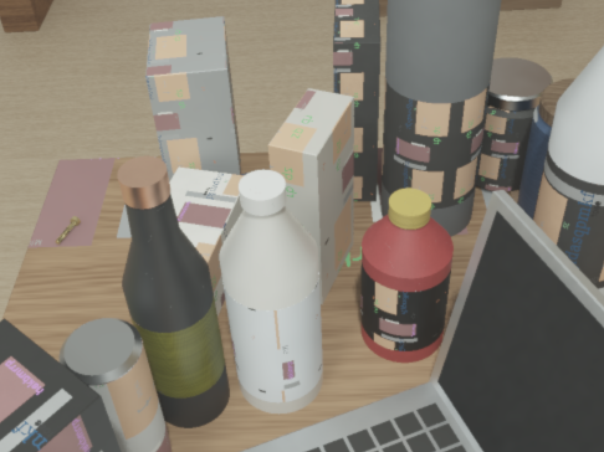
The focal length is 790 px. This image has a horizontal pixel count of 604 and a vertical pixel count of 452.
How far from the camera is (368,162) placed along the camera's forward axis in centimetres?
75.2

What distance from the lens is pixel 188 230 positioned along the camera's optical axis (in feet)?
2.183

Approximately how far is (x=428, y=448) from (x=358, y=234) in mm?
238

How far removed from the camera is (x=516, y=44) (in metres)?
2.169

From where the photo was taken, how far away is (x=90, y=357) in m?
0.493

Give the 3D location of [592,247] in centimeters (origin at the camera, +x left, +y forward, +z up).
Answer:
(-21.9, 60.9, -1.6)

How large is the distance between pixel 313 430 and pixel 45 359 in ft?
0.725

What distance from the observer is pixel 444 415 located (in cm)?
59.5

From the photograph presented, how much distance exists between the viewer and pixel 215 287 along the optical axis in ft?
2.191

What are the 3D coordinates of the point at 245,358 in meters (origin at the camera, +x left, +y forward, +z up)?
(0.042, 0.580, -0.097)

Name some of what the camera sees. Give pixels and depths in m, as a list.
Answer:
- box [320, 175]: 0.596 m

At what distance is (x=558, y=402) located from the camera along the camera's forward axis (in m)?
0.477

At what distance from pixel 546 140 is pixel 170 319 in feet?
1.128

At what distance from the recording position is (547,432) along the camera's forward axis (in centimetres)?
49.2
